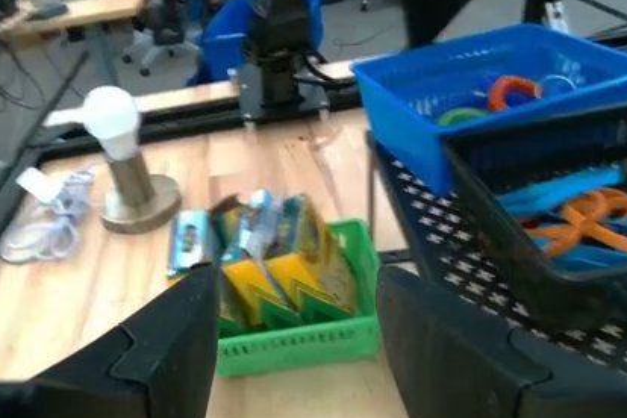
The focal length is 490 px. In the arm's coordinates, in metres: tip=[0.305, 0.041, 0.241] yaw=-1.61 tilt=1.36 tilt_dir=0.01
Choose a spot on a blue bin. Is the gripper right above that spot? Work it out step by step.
Blue bin: pixel (426, 81)
Spot straight below the gripper: below the picture
Error right in the picture ≈ 0.116 m
Error up in the picture ≈ 0.326 m
Picture right, in the arm's axes = (cos(yaw), sin(yaw)) = (cos(-1.61), sin(-1.61)) = (-0.039, -0.999)
Picture up, in the arm's axes = (-sin(yaw), cos(yaw)) = (0.999, -0.039)
Move = error right × picture right + error up × picture up = 0.116 × (-0.039, -0.999) + 0.326 × (0.999, -0.039) = (0.321, -0.129) m
Goal = tip + move = (0.305, 0.041) + (0.321, -0.129) = (0.626, -0.088) m
Length of the move = √(0.321² + (-0.129)²) = 0.346 m
Lined up (within 0.02 m)? 0.346 ≥ 0.02, so no
